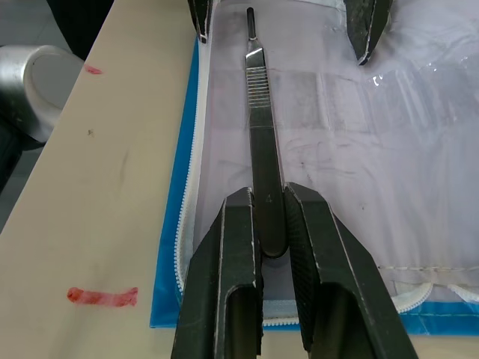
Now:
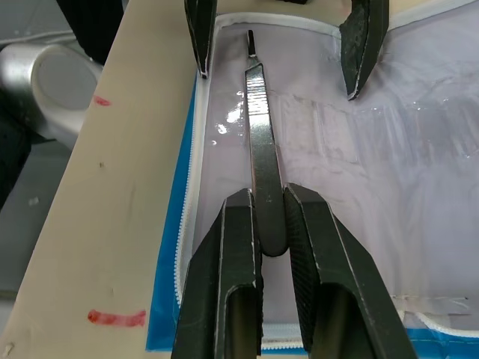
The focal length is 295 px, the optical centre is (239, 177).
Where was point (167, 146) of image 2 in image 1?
[163, 117]
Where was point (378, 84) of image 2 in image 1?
[388, 52]
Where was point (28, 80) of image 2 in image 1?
[20, 79]
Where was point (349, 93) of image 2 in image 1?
[359, 58]
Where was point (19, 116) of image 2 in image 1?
[11, 115]
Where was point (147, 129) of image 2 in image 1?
[142, 100]
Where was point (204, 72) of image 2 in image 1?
[204, 34]
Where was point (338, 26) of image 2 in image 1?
[341, 2]
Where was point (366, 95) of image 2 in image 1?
[376, 63]
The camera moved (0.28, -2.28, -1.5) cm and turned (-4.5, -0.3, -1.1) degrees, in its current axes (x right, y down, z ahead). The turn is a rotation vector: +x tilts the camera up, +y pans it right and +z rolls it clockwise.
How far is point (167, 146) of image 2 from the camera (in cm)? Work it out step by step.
Same point in image 1: (163, 117)
Lens distortion: small
Corrected for the turn = (163, 117) rotated by (4.5, 0.3, 1.1) degrees = (165, 91)
Shift in y = 91 - 146 = -55 px
Pixels from centre = 91 - 177 = -86 px
Depth = (focal length · move down - pixels from centre · move ahead) / shift = (295 · (-2.28) - (-86) · (-1.5)) / (-55) = (-672.6 - 129) / (-55) = -801.6 / (-55) = 14.6 cm
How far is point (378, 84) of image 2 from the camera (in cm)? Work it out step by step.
Same point in image 1: (388, 52)
Lens distortion: small
Corrected for the turn = (388, 52) rotated by (4.5, 0.3, 1.1) degrees = (398, 26)
Shift in y = 26 - 84 = -58 px
Pixels from centre = 26 - 177 = -151 px
Depth = (focal length · move down - pixels from centre · move ahead) / shift = (295 · (-2.28) - (-151) · (-1.5)) / (-58) = (-672.6 - 226.5) / (-58) = -899.1 / (-58) = 15.5 cm
